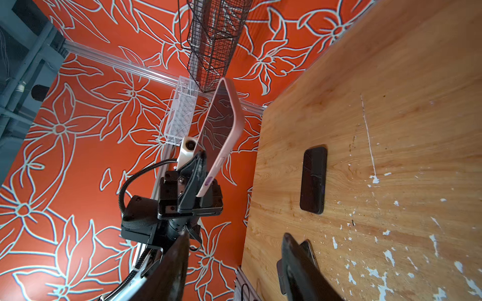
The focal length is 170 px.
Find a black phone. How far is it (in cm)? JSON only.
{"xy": [313, 176], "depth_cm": 41.7}
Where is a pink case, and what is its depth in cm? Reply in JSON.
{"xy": [238, 126], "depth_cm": 15.2}
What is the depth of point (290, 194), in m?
0.51
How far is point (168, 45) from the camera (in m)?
0.64
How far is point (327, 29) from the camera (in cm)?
47.9
